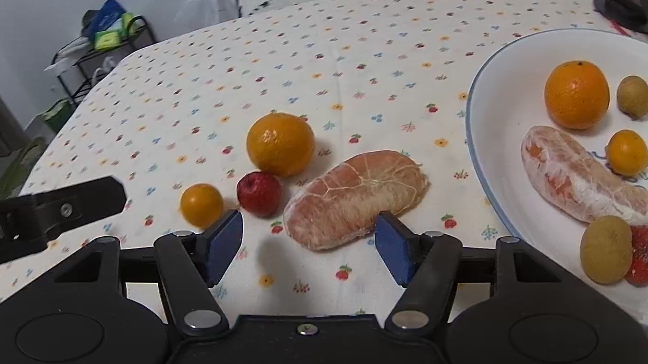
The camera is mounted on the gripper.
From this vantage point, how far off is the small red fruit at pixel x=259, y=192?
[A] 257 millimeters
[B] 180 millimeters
[B] 180 millimeters
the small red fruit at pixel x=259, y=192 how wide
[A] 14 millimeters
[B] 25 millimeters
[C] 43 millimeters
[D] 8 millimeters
[B] 25 millimeters
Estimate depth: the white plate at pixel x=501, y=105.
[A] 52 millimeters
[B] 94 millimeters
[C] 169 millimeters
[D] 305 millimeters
[C] 169 millimeters
